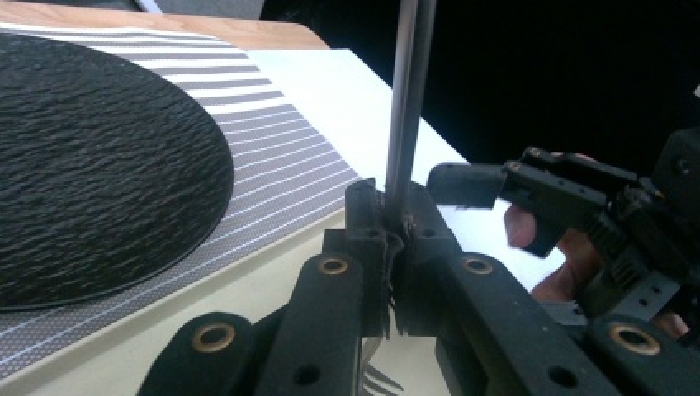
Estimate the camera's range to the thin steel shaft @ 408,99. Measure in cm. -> approximately 7.6 centimetres
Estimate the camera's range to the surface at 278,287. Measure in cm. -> approximately 24.2 centimetres
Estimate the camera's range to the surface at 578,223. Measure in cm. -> approximately 17.5 centimetres
